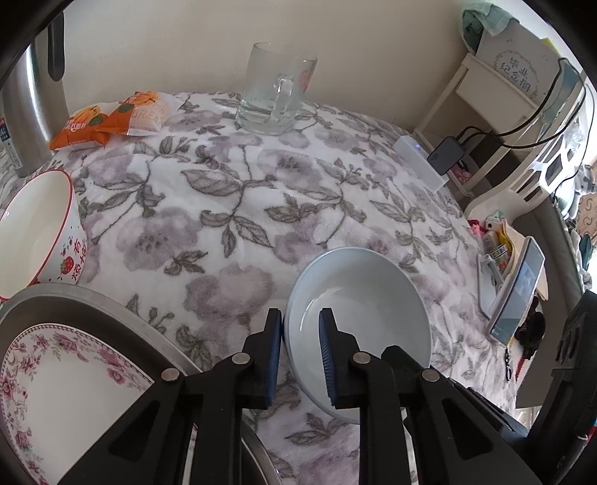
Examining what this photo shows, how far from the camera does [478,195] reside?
383mm

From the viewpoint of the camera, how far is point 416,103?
41.3 cm

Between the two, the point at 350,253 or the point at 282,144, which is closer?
the point at 350,253

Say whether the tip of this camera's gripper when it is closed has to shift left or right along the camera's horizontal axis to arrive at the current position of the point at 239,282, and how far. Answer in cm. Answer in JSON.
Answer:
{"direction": "left", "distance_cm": 4.5}

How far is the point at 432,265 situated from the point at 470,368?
0.148 m

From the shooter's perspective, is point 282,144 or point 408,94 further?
point 408,94

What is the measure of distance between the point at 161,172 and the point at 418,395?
10.20 inches

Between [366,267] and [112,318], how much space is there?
0.537 feet

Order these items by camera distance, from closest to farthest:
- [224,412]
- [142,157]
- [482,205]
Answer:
[224,412]
[142,157]
[482,205]

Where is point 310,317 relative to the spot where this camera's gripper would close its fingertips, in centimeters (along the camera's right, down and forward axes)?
(1.0, 0.9, 3.2)

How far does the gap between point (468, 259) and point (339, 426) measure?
310mm

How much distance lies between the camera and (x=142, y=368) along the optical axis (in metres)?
0.081

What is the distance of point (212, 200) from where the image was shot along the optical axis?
0.645 ft

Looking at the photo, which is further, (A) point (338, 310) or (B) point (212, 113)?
(B) point (212, 113)

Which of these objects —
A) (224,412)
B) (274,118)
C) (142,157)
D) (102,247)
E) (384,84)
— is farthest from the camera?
(384,84)

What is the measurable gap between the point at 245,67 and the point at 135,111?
0.733 feet

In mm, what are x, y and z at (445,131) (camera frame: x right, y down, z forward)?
(443, -375, 506)

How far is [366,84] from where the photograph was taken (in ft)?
1.198

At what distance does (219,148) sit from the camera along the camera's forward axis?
227 mm

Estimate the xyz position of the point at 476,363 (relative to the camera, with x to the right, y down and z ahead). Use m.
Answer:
(0.235, 0.141, 0.208)

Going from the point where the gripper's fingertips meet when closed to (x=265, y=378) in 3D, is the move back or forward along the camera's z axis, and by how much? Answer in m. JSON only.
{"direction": "back", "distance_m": 0.058}

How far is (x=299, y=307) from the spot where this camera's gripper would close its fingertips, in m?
0.018

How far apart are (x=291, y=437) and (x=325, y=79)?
1.731 feet

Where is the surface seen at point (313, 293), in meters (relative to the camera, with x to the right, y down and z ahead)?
(0.011, 0.025, 0.157)

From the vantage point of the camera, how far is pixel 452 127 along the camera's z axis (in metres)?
0.490

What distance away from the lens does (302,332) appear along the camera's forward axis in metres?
0.156

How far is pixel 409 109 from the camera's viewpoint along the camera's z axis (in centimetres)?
43.0
